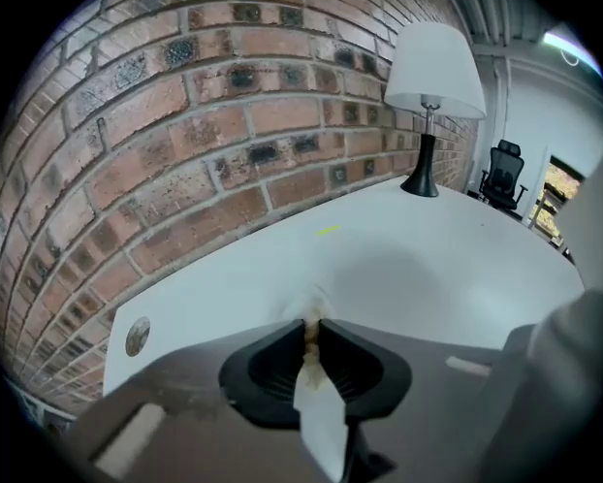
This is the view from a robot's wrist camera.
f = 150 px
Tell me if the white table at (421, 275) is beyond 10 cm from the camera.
Yes
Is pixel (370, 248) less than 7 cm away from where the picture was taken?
No
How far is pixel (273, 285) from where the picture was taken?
About 15.2 cm
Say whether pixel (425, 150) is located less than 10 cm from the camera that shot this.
No
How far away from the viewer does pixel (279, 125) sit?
About 18.6 cm
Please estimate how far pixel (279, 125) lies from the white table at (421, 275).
About 27.0 cm
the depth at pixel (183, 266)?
About 20.5 cm
